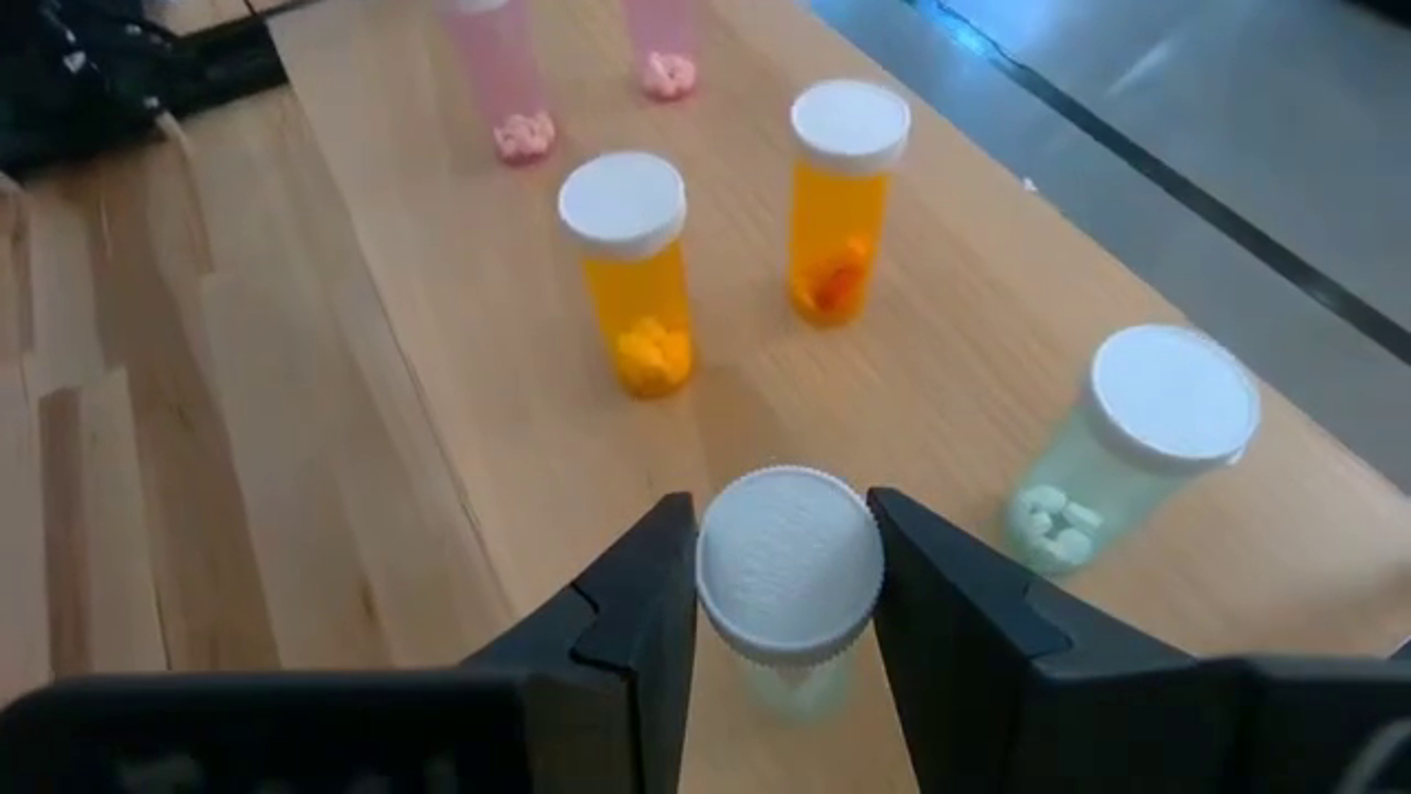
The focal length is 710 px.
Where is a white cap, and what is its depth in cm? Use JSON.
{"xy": [790, 541], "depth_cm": 9.3}
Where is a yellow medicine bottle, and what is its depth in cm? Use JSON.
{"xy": [625, 190], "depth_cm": 14.7}
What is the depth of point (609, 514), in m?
0.176
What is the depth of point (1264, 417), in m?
0.182
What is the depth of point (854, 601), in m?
0.090
